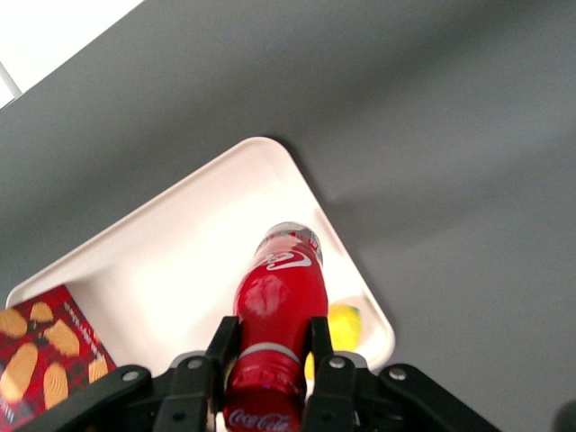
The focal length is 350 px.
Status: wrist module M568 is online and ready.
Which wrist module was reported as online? M568
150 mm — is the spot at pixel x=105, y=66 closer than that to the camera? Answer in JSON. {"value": false}
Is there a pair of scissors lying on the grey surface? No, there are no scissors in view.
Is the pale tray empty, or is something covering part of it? It isn't clear; part of the tray is covered from view by other items.
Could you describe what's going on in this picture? Black gripper jaws are at the bottom of the view, on either side of a red Coca-Cola bottle. Behind it is a pale tray on a grey surface, with a rounded yellow object partly hidden by the bottle. At the lower left is a dark red package with pictures of tan oval pieces on it.
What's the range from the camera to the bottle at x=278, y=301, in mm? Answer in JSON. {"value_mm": 145}
